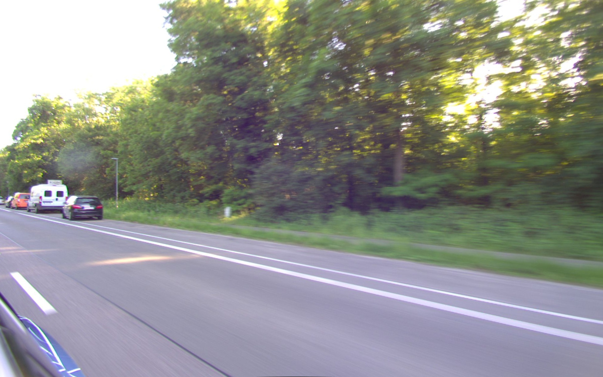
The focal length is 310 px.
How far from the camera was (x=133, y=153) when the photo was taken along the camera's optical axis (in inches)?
1209

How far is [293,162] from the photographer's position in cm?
1884

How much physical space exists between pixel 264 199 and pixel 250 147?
3.50 meters

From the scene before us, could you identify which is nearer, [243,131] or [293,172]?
[293,172]

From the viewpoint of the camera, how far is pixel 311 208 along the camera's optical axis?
16.5 metres

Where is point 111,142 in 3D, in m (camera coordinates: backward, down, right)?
(-32.82, -4.60, -19.46)

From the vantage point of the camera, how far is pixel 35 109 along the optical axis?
184 ft

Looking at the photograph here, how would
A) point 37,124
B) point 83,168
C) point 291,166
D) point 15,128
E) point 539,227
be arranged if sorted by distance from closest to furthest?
point 539,227 → point 291,166 → point 83,168 → point 37,124 → point 15,128

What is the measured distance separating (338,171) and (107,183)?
31.5m

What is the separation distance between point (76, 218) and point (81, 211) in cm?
72

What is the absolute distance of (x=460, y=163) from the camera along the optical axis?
567 inches

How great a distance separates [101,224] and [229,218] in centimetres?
711

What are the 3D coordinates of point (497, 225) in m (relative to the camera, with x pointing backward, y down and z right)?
(-10.93, 1.28, 7.00)

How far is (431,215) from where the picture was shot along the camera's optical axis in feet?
42.7

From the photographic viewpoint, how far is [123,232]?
13153 millimetres

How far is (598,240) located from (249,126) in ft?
58.7

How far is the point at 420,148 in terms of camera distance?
15282 mm

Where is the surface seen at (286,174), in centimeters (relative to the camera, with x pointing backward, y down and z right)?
(-1665, -65, -56)

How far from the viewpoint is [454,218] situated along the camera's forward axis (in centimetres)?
1190

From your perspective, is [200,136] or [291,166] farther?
[200,136]

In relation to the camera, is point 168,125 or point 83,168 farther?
point 83,168

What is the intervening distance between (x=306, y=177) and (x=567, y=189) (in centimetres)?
1025

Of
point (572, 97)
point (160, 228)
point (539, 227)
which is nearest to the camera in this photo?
point (539, 227)
